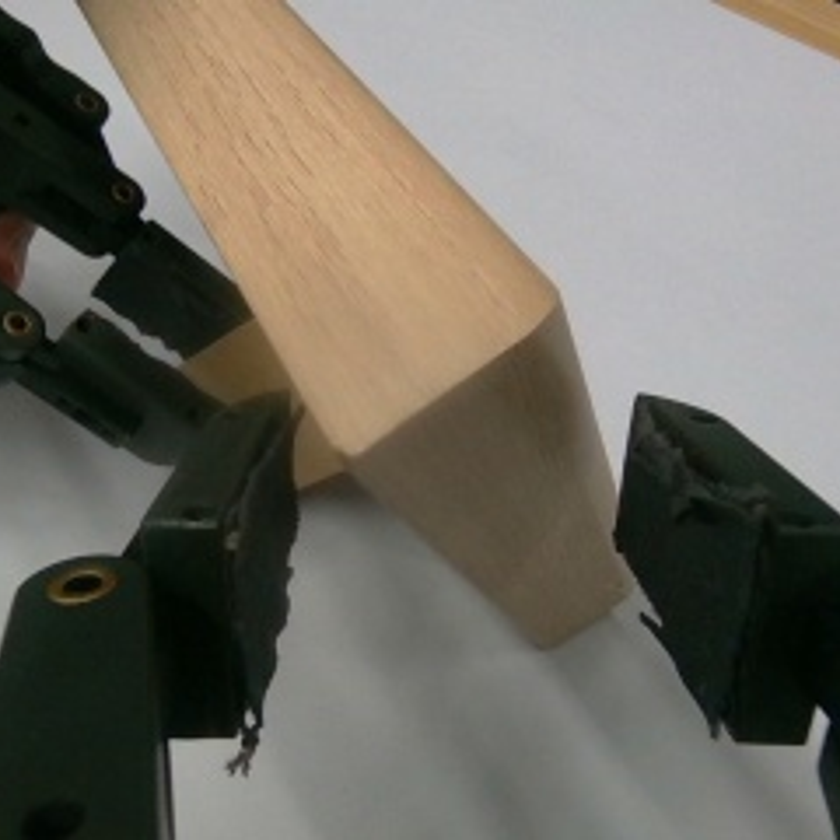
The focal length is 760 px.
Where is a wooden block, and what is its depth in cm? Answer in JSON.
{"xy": [404, 302], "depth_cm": 8.7}
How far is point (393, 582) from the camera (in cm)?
18.9
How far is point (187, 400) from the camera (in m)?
0.158
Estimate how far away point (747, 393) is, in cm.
22.4
